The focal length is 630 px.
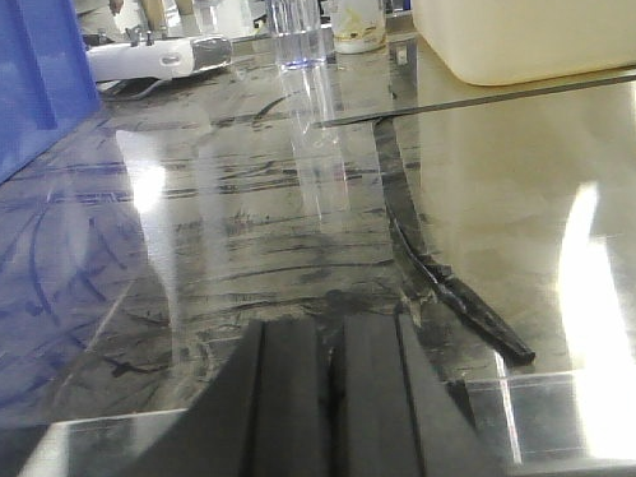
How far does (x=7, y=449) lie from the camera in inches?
9.10

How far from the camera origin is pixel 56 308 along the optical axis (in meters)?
0.32

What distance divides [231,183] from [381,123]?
0.14 meters

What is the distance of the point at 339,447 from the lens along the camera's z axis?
80 millimetres

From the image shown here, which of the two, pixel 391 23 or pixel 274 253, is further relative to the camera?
pixel 391 23

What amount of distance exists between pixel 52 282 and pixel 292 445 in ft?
0.97

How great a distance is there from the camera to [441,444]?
0.08 m

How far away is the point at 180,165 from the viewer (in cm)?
48.2

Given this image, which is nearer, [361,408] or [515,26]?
[361,408]

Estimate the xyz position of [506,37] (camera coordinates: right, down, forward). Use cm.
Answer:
(15.3, -16.3, 50.3)

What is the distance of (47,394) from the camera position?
0.26 meters

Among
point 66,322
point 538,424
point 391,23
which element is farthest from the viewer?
point 391,23

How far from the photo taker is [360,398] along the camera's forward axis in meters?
0.09

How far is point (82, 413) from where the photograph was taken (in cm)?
24.4

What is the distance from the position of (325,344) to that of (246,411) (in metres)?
0.02

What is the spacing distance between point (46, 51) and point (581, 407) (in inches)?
21.63

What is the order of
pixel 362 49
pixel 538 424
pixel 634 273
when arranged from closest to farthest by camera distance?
pixel 538 424 < pixel 634 273 < pixel 362 49

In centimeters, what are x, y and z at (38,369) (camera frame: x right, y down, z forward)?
(-11.9, 5.5, 27.5)

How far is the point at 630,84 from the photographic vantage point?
0.48 m

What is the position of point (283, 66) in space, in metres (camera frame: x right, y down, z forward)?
(-0.041, -0.202, 0.731)

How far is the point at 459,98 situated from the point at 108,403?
0.38m

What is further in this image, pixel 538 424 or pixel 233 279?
pixel 233 279

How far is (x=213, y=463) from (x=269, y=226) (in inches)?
11.37
